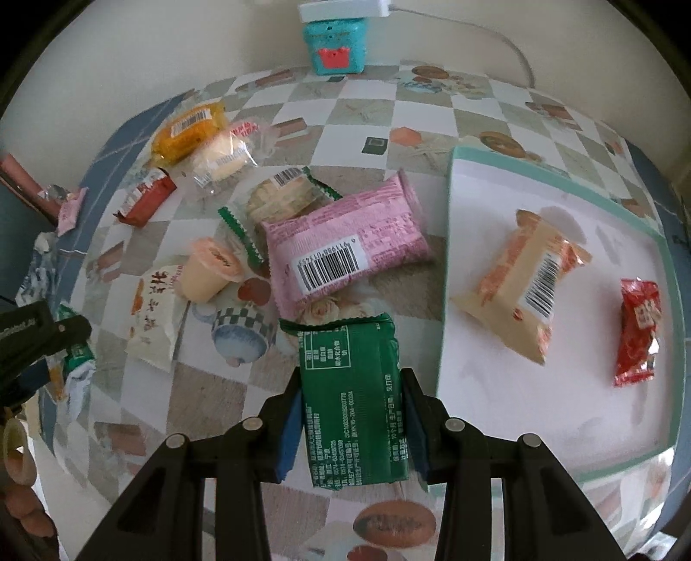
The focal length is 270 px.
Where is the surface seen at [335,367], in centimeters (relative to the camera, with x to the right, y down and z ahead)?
(-0.6, 2.6, 10.6)

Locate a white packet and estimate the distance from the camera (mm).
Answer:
[158, 311], 163 mm

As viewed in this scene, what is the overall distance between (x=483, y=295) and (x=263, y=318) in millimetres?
140

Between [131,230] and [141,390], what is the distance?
7.18 inches

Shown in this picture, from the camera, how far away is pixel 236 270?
0.171m

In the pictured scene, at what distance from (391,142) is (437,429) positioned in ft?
0.768

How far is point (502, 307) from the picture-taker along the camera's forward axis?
0.419 feet

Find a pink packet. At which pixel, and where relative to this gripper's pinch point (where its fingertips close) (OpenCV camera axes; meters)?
[345,246], offset (-0.004, -0.068, 0.015)

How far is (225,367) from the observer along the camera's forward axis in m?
0.166

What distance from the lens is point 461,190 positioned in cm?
18.6

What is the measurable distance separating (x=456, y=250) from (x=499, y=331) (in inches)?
2.59

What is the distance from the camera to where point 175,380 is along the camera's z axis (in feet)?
0.543

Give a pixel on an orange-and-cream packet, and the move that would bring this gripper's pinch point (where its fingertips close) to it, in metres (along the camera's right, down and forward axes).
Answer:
[523, 289], offset (0.093, -0.044, -0.006)

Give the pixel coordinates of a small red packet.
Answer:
(638, 327)

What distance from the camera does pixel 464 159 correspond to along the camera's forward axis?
176 millimetres

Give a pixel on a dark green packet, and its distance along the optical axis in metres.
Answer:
[352, 396], 0.102 metres

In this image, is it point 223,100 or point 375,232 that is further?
point 223,100

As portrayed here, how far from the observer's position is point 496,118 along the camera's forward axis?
0.219 meters

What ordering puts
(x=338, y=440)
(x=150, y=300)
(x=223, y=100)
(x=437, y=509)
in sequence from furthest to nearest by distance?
(x=223, y=100)
(x=150, y=300)
(x=437, y=509)
(x=338, y=440)

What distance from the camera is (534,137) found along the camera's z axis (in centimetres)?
20.8

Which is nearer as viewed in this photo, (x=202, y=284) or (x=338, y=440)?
(x=338, y=440)

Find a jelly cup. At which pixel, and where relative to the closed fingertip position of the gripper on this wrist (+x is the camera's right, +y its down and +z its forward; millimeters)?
(212, 269), offset (-89, -59, 24)

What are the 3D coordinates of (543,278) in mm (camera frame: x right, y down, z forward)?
(108, -14, 119)
